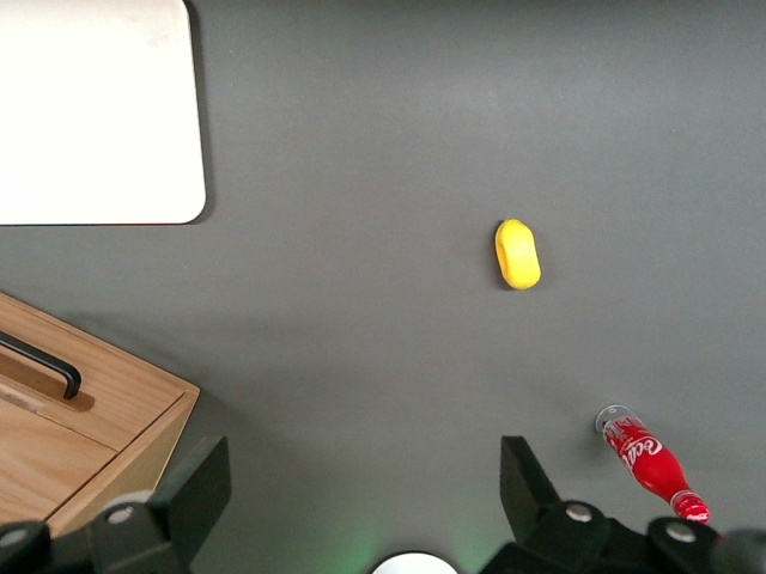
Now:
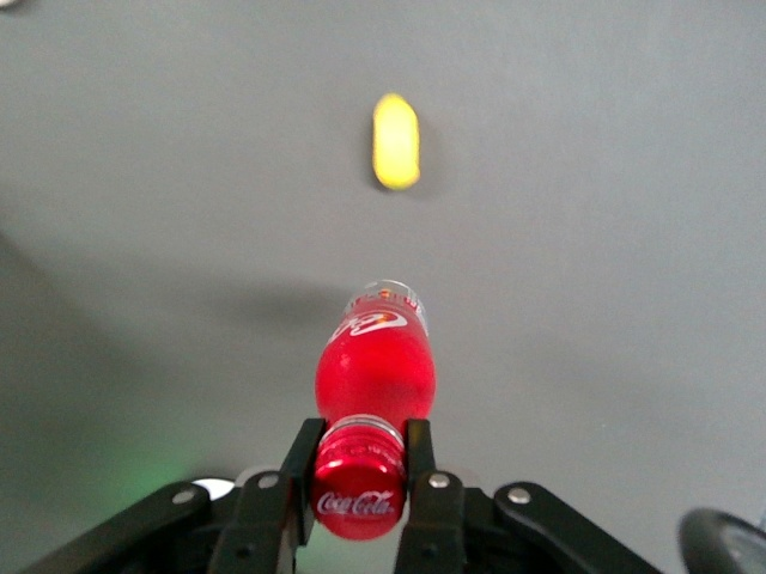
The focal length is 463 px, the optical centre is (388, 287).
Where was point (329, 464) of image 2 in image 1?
moved
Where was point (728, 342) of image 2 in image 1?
out of view
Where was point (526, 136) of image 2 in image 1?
[615, 220]
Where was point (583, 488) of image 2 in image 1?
[726, 494]
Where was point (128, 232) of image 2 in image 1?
[308, 367]
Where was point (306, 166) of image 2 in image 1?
[443, 284]
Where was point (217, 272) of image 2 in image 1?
[384, 382]
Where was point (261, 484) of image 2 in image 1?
on the gripper
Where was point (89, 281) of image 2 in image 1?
[281, 412]
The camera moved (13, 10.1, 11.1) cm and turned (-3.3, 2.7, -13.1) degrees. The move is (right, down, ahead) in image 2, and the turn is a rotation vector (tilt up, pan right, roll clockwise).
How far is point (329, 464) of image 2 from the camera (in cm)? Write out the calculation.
In image 1: it moved, so can't triangulate
Depth by eye: about 11.5 cm
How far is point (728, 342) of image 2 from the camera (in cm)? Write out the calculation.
In image 1: out of view, so can't triangulate
Depth by eye: about 52.7 cm
